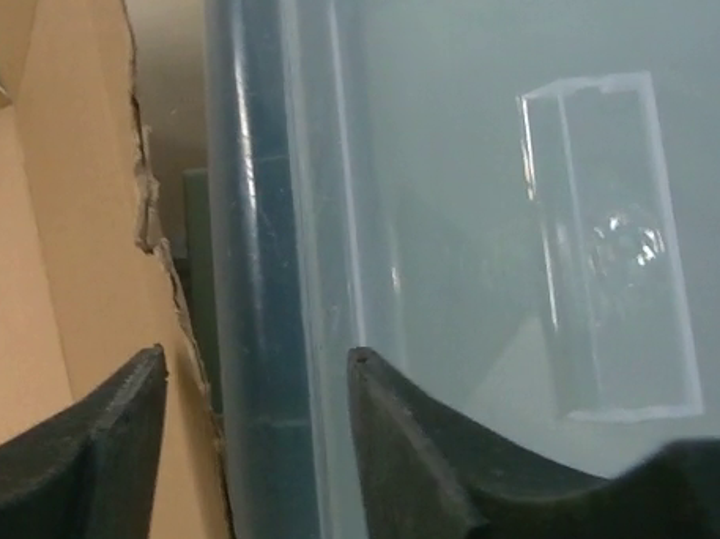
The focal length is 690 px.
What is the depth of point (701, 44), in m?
0.17
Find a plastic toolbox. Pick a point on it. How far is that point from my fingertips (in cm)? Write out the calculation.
Where the fingertips would meet: pixel (257, 338), depth: about 14.8 cm
Plastic toolbox: pixel (563, 145), depth: about 16.6 cm
Ahead = object depth - fingertip depth = 16.6 - 14.8 = 1.8 cm
Right of the fingertips: about 7.4 cm
Down from the fingertips: about -4.3 cm
Distance = sqrt(ahead^2 + right^2 + down^2) = sqrt(1.8^2 + 7.4^2 + (-4.3)^2) = 8.7 cm
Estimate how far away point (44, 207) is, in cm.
36.1
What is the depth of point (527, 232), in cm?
16.4
